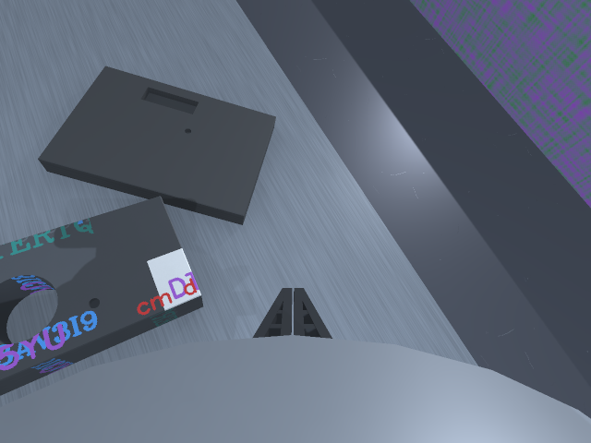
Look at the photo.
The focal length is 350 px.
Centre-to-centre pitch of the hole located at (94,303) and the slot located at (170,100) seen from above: 0.17 m
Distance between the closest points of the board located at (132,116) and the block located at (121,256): 0.01 m
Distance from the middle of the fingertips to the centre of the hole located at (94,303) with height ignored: 0.10 m
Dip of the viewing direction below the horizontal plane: 61 degrees
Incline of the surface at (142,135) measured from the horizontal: 0 degrees
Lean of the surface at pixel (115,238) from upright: 90 degrees
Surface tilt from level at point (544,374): 0 degrees
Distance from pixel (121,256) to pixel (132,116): 0.12 m
